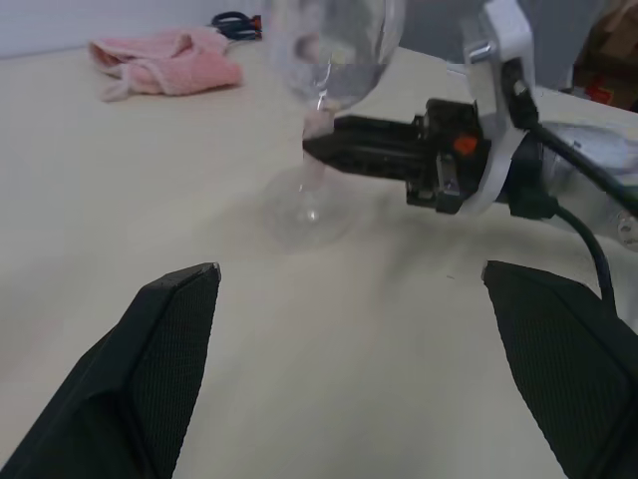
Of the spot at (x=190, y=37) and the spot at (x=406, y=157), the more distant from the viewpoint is the spot at (x=190, y=37).
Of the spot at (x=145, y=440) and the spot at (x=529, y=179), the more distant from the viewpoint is the spot at (x=529, y=179).
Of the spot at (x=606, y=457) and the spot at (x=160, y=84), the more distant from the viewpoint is the spot at (x=160, y=84).
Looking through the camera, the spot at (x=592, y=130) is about 0.217 metres away.
